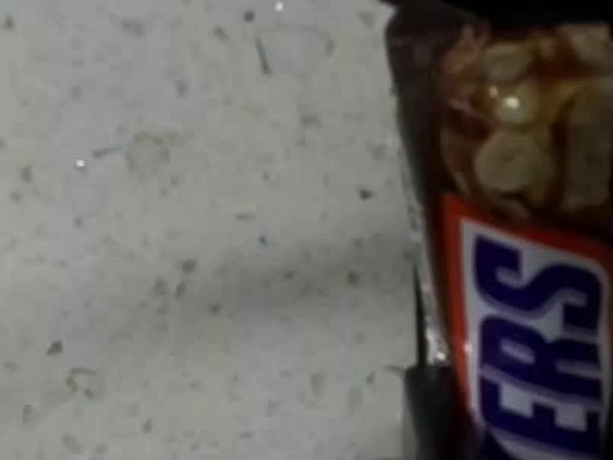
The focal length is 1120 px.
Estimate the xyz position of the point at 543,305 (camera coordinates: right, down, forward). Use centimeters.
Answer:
(3.0, 1.0, 14.1)

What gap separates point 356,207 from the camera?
0.183 meters

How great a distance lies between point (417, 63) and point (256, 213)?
0.050m

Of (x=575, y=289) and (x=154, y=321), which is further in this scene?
(x=154, y=321)

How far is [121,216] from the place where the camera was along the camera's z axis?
18.6 cm

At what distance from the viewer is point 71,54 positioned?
17.9 centimetres

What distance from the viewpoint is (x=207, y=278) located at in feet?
0.616

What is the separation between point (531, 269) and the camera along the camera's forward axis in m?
0.140

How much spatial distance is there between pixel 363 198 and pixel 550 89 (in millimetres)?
52

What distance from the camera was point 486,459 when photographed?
14.7cm

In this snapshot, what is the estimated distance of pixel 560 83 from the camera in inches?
5.33

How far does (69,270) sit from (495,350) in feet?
0.259

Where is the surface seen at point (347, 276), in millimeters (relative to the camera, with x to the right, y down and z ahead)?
(7, 8, 186)

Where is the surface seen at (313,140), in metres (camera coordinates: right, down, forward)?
(0.001, -0.014, 0.180)

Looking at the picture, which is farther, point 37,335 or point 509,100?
point 37,335

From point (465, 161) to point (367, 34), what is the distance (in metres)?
0.043

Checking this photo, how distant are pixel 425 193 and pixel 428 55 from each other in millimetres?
17

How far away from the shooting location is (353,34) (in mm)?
176

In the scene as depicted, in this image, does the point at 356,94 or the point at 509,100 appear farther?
the point at 356,94

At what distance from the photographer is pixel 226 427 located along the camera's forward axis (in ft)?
0.640
